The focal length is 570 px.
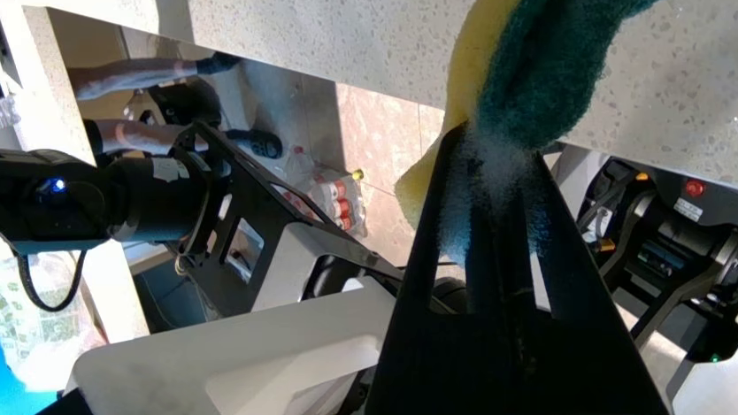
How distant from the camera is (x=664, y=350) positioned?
1.130m

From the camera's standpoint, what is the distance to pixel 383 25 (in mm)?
327

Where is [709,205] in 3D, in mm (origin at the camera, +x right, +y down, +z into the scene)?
(539, -1, 846)

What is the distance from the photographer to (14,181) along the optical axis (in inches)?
19.51

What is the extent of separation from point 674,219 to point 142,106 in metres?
2.496

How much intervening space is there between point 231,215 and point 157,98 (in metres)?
2.339

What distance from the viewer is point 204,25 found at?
0.511m

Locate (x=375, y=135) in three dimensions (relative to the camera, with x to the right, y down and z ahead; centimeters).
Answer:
(2.6, -23.6, 187.8)

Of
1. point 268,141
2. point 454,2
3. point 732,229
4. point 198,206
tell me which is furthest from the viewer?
point 268,141

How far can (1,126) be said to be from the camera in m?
1.432

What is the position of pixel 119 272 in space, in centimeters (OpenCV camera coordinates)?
(-54.7, 14.2, 134.0)

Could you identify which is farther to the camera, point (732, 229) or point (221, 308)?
point (732, 229)

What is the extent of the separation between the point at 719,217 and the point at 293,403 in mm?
746

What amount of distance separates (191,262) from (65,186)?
0.538 feet

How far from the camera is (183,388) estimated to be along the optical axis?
314 millimetres

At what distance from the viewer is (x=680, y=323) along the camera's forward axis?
3.345 feet

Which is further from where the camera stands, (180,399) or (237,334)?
(237,334)

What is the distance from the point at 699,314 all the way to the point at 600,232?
232 millimetres

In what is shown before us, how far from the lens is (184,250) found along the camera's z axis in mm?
639

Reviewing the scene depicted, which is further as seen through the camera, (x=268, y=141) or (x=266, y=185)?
(x=268, y=141)

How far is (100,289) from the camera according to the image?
1500 millimetres

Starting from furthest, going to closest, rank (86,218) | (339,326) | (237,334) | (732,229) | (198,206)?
(732,229), (198,206), (86,218), (339,326), (237,334)
